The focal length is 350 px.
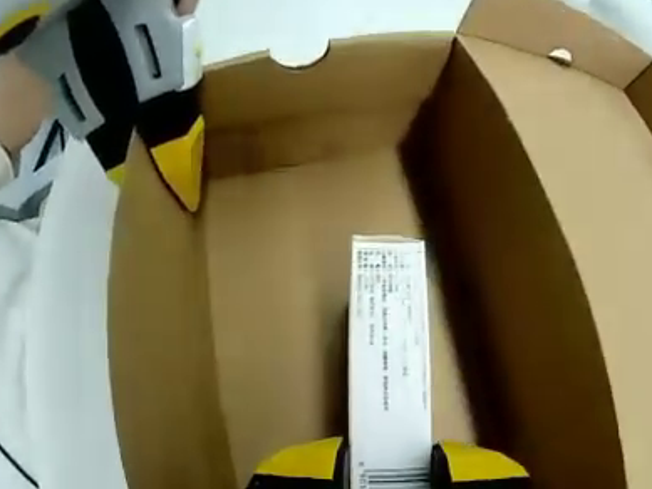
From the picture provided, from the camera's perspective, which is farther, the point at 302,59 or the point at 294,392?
the point at 302,59

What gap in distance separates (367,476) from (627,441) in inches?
3.54

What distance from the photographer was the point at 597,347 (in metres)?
0.085

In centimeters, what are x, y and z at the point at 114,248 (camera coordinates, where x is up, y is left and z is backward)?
(0.1, 8.0, -11.7)

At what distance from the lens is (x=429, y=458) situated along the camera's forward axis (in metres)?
0.099

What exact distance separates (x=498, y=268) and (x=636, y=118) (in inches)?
6.29

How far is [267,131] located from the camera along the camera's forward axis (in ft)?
0.641

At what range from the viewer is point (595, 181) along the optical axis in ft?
0.379

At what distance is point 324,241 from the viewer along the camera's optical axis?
0.672ft

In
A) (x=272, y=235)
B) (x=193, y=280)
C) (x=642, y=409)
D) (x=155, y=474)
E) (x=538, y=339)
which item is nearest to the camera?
(x=642, y=409)

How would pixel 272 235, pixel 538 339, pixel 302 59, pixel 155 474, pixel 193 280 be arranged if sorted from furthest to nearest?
1. pixel 302 59
2. pixel 272 235
3. pixel 193 280
4. pixel 538 339
5. pixel 155 474

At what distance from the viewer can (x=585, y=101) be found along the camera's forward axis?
0.475 feet

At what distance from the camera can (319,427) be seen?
0.161 m

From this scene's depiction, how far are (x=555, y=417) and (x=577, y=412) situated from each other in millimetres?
16

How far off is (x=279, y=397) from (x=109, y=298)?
101 mm

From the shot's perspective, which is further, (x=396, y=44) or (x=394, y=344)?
(x=396, y=44)

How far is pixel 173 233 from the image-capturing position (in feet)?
0.548

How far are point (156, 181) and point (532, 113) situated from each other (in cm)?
17.3

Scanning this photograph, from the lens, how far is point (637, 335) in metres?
0.086

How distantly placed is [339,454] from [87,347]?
193 millimetres

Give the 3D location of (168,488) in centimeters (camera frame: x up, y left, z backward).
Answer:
(-8.9, 6.5, -10.1)

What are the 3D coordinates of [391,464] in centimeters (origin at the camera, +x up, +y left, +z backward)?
(-7.3, -2.0, -9.9)

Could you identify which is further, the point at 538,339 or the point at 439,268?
the point at 439,268
